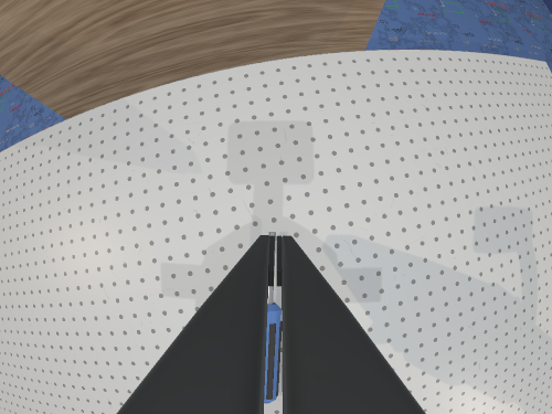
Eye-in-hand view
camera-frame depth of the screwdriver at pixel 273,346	6 inches.
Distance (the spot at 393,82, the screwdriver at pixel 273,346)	7 inches.
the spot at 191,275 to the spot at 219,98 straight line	4 inches.
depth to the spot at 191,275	6 inches.
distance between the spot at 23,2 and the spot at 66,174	18 inches.
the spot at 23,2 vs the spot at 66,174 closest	The spot at 66,174.
